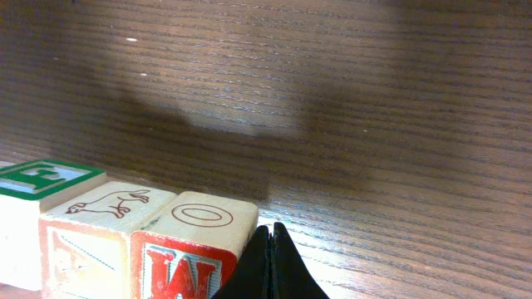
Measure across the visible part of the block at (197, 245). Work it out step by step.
True size ≈ 3.2 cm
Endpoints: (131, 245), (244, 245)
Size in the image = 244 - 131 = 113 px
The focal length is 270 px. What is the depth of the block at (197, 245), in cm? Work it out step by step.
Distance = focal length * true size / size in the image = 270 * 3.2 / 113 = 7.6 cm
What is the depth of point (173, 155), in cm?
13.1
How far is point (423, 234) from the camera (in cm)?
11.5
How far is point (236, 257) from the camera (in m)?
0.073
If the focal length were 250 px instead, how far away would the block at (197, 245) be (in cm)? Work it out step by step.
Distance = focal length * true size / size in the image = 250 * 3.2 / 113 = 7.1 cm
